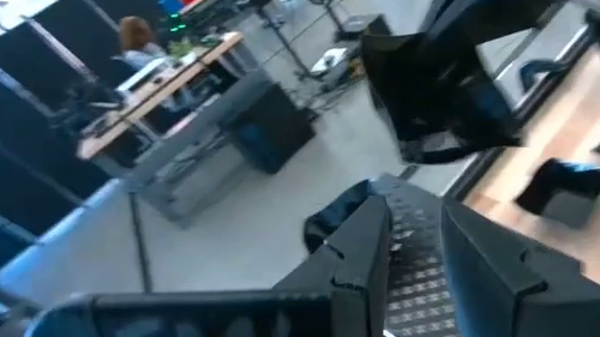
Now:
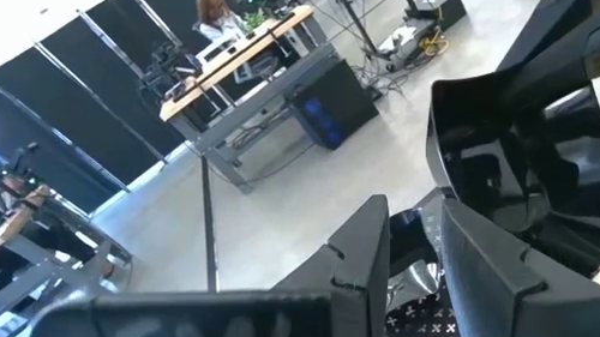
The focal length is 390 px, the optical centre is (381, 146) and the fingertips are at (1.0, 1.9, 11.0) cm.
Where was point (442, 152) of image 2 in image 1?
[392, 118]
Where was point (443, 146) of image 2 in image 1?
[391, 111]
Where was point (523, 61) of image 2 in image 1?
[429, 27]
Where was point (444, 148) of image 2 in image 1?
[393, 112]
